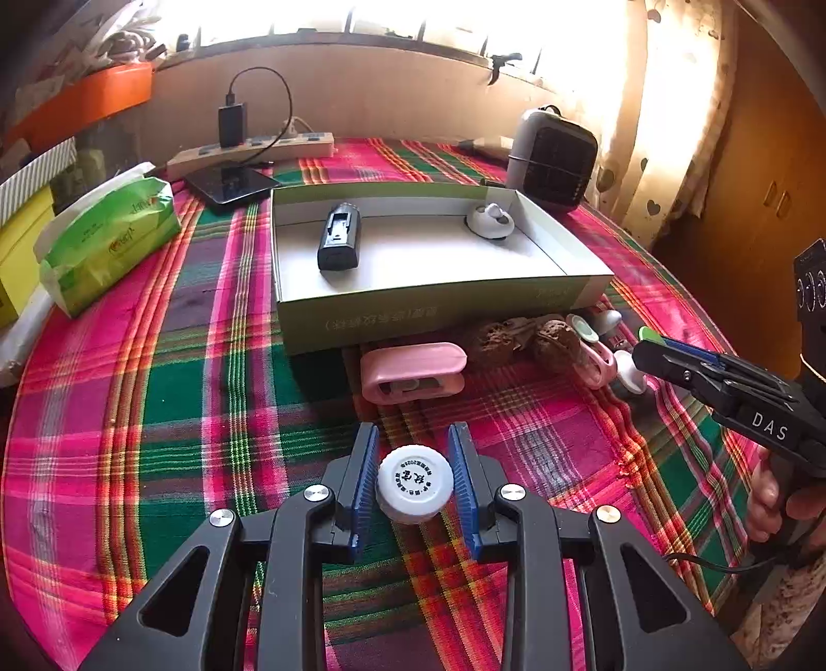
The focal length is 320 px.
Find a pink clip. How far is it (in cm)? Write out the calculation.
Position in the image: (413, 372)
Edge pixels: (360, 379), (465, 367)
Size in pixels = √((465 − 360)² + (379 − 367)²) = 106 px
True size ≈ 4.6 cm
Depth = focal length × true size ÷ size in pixels = 320 × 4.6 ÷ 106 = 13.9 cm
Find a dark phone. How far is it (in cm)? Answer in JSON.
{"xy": [233, 184], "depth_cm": 27.1}
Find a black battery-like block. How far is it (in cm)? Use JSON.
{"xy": [338, 238], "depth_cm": 19.7}
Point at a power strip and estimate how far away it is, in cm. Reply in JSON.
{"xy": [253, 150], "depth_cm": 33.4}
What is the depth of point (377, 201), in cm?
25.3
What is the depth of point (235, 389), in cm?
13.8
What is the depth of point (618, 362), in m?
0.181
